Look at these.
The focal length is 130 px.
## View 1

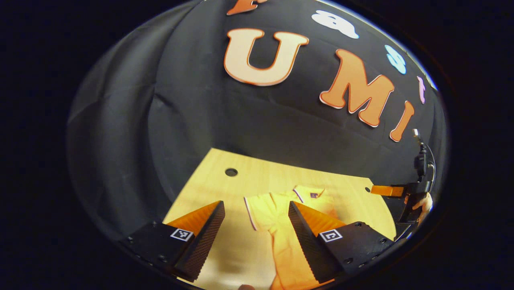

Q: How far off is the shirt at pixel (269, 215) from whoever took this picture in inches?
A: Around 16 inches.
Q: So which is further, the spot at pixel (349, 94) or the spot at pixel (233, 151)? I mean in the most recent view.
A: The spot at pixel (233, 151).
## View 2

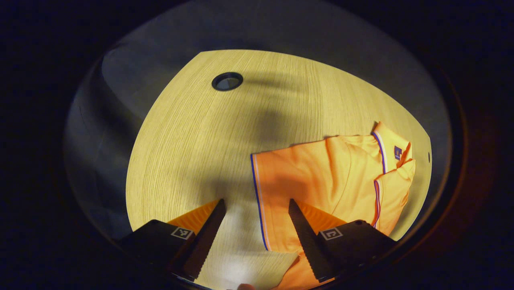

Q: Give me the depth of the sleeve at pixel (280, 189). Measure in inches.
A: Around 6 inches.
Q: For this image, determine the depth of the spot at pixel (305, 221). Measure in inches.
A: Around 4 inches.
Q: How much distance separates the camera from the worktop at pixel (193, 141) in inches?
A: Around 7 inches.
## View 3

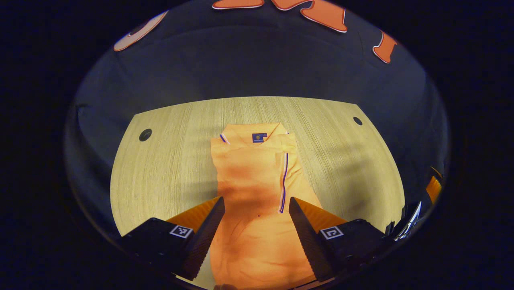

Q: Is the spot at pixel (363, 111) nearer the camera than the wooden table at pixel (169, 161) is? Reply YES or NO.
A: NO.
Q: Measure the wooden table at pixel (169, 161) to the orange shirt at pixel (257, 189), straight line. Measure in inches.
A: Around 10 inches.
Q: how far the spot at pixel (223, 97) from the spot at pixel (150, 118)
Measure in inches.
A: Around 13 inches.
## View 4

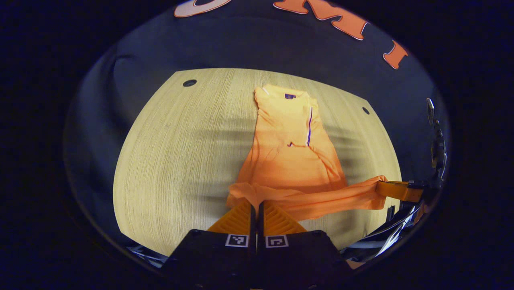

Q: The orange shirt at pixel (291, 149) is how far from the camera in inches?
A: Around 11 inches.
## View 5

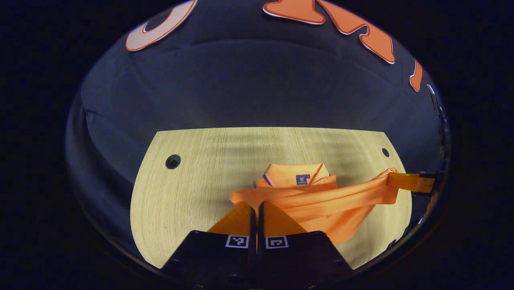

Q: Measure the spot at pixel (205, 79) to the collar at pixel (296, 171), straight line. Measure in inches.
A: Around 14 inches.
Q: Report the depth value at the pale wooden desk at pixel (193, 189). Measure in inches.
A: Around 11 inches.
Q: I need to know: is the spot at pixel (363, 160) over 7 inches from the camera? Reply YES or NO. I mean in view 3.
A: YES.
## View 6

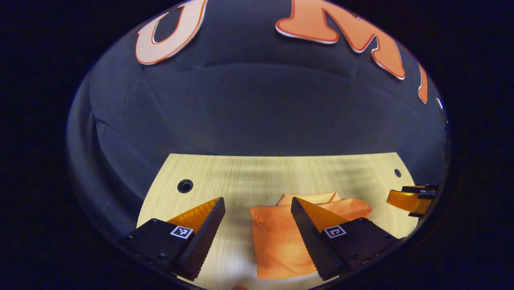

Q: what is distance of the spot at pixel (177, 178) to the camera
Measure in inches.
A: Around 15 inches.
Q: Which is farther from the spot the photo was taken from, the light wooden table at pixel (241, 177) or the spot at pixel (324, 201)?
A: The light wooden table at pixel (241, 177).
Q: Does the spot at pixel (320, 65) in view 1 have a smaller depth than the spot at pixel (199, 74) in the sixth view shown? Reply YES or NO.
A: NO.
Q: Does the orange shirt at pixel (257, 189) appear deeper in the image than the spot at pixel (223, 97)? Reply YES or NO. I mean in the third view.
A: NO.
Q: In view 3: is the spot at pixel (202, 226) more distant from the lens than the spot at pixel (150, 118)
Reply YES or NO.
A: NO.
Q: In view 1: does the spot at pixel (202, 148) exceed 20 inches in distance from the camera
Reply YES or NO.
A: YES.
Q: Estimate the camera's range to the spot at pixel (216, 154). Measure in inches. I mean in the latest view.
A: Around 16 inches.
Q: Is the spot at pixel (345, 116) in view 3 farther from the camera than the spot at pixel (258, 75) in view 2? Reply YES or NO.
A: YES.
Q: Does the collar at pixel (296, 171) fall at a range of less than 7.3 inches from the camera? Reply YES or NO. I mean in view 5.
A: NO.
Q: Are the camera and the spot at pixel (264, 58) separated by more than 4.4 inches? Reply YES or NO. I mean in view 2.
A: YES.
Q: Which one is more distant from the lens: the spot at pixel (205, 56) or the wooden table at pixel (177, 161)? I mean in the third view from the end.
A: The spot at pixel (205, 56).
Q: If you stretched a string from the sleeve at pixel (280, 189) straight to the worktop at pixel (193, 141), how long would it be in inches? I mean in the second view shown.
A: Around 6 inches.
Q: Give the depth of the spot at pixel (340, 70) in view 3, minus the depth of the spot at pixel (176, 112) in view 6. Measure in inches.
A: 2 inches.
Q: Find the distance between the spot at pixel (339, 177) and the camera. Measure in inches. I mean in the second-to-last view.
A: Around 12 inches.
